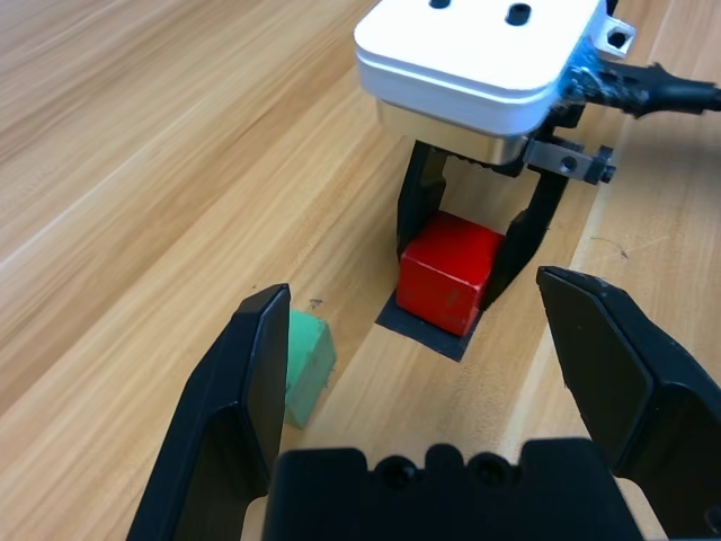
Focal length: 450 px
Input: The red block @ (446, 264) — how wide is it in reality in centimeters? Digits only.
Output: 4.1
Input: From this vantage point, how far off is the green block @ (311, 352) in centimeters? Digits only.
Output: 19.2
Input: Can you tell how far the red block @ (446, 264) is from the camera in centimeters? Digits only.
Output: 21.2
